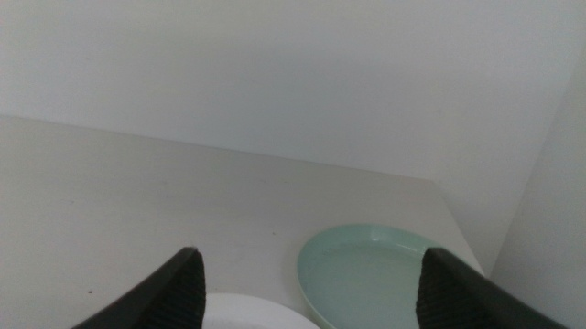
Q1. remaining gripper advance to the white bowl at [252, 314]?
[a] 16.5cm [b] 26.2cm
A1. a

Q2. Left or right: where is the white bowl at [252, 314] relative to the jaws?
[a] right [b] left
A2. b

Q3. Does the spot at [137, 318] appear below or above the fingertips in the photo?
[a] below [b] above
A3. a

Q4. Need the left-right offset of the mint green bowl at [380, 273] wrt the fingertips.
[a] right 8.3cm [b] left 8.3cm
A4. a

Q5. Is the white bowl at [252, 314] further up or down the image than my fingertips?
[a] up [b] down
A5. b

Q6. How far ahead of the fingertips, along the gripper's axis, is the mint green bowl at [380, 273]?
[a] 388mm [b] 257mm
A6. b

